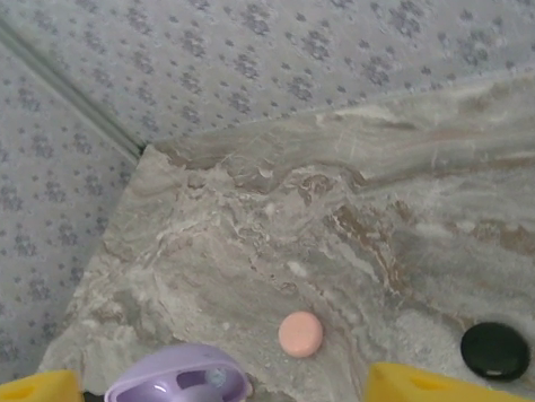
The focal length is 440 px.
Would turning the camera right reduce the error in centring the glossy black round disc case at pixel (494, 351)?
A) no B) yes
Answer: B) yes
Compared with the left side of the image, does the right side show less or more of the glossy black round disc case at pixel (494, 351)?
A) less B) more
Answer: B) more
